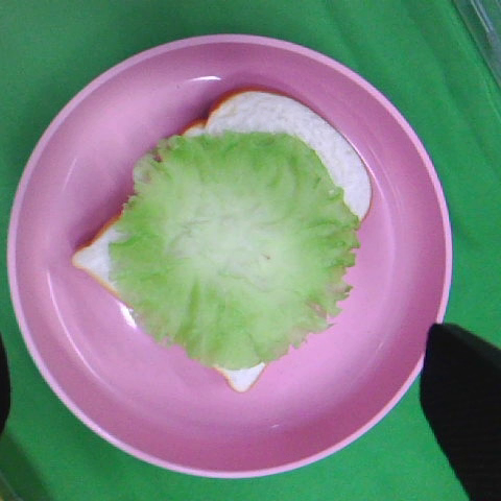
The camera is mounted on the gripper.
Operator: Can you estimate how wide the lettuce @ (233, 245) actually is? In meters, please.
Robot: 0.112 m or so.
